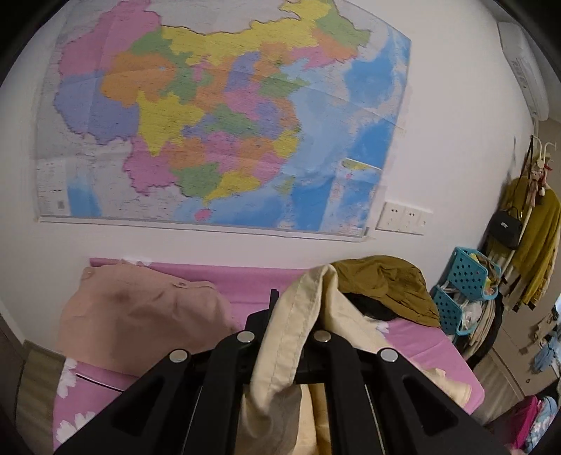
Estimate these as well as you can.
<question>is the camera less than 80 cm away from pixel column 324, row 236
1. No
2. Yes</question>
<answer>2</answer>
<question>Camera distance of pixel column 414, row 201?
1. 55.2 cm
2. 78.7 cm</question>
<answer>1</answer>
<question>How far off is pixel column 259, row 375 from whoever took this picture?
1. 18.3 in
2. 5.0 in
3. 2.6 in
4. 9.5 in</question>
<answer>3</answer>
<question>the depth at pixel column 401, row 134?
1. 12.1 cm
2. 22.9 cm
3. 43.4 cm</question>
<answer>3</answer>
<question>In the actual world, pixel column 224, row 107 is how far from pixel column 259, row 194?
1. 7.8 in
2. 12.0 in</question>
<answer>1</answer>
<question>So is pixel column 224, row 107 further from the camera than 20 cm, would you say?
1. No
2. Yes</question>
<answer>2</answer>
